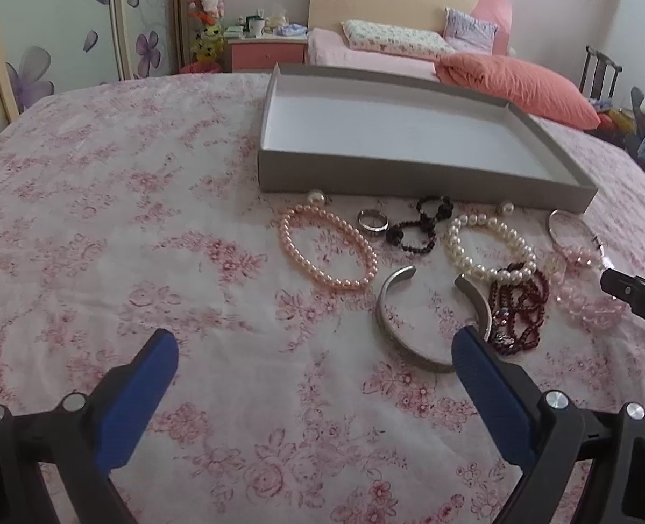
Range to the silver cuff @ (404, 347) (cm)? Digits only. 16.0
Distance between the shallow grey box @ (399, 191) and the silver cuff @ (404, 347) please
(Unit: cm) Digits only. 12.4
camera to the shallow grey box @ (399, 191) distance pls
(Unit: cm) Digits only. 23.7
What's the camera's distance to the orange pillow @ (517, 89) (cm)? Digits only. 101.0
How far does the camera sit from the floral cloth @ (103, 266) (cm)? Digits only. 17.4
